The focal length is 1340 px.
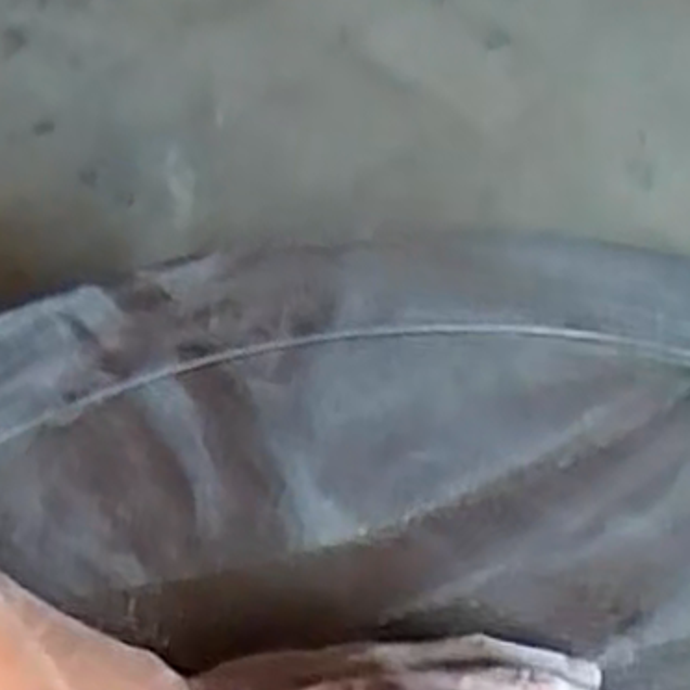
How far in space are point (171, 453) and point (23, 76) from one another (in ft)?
1.915

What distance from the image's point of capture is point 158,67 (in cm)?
103.6

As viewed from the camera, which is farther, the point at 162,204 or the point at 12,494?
the point at 162,204

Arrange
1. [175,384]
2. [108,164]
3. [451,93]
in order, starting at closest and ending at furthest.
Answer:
[175,384], [108,164], [451,93]

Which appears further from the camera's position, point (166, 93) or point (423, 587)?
point (166, 93)

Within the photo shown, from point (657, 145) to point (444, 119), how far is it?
173 millimetres

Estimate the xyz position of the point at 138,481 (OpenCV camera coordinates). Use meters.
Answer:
(-0.080, 0.052, 0.518)

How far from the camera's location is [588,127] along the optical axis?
1089 millimetres

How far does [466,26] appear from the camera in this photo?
1093 mm

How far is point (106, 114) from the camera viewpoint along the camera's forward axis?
98.5 centimetres

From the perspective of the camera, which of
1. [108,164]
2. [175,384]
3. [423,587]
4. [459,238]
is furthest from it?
[108,164]

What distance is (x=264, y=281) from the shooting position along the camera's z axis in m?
0.578

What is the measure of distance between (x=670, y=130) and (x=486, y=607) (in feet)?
2.371

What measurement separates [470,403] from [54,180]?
19.50 inches

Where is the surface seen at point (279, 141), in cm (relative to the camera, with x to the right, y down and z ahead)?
(-4.9, -15.2, 99.8)

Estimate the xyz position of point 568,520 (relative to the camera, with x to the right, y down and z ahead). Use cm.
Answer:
(8.4, 6.6, 51.7)

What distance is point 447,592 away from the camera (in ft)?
1.621

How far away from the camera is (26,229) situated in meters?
0.904

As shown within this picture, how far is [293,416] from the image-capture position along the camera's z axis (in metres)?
0.540

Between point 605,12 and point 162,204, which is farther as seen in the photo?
point 605,12

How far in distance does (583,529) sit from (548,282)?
125 mm

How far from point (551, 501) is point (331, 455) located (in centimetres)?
8.6

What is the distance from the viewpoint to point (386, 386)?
1.810 feet
